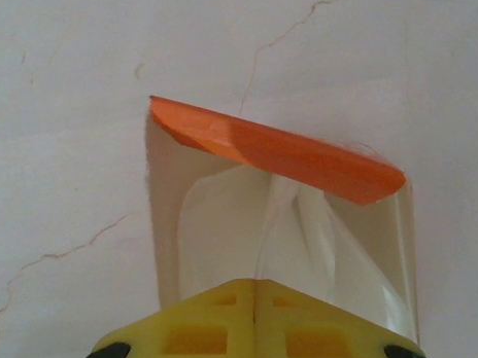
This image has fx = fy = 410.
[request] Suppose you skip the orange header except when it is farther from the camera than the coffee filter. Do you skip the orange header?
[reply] yes
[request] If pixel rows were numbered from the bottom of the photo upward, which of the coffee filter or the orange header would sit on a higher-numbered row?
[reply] the orange header
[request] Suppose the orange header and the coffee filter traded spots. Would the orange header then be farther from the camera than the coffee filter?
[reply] yes
